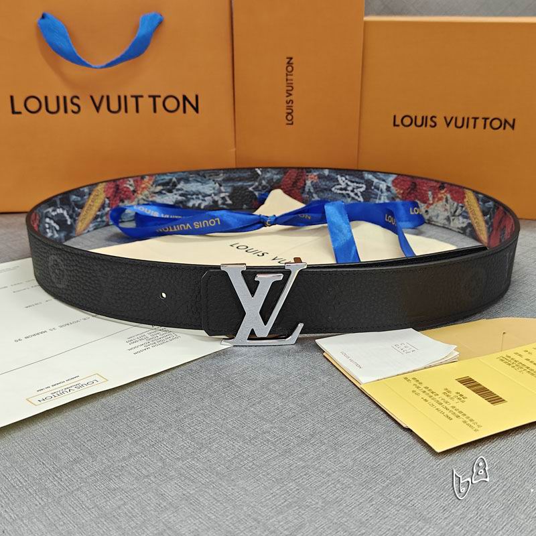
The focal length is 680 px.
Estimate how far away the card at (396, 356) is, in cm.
36.5
